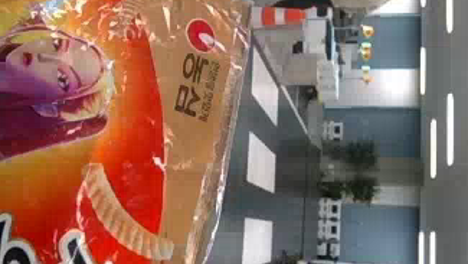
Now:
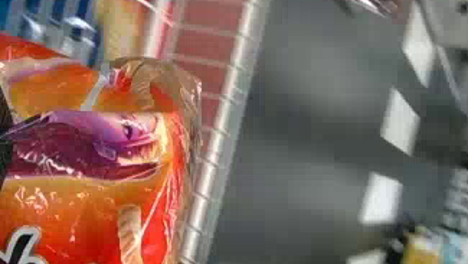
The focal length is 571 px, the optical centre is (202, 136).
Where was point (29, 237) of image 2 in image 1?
moved
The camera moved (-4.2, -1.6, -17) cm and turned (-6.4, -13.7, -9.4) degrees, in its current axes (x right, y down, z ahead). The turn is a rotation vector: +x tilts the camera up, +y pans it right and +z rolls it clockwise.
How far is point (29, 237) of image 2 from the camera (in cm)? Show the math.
Match in image 1: it moved, so can't triangulate
Depth by eye ≈ 20.0 cm
